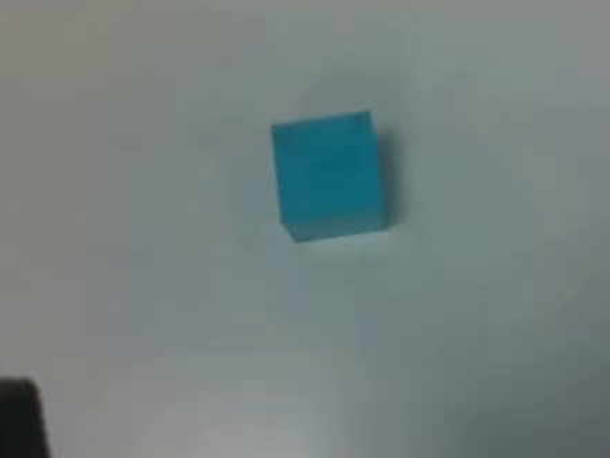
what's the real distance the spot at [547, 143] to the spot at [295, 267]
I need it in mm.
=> 115
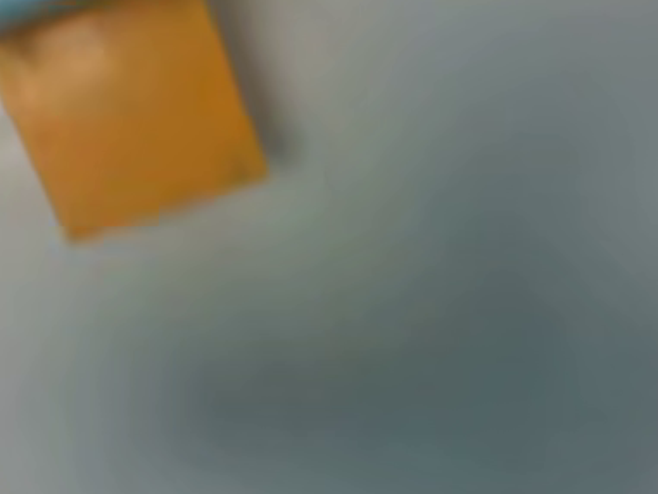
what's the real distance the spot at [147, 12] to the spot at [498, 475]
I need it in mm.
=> 132
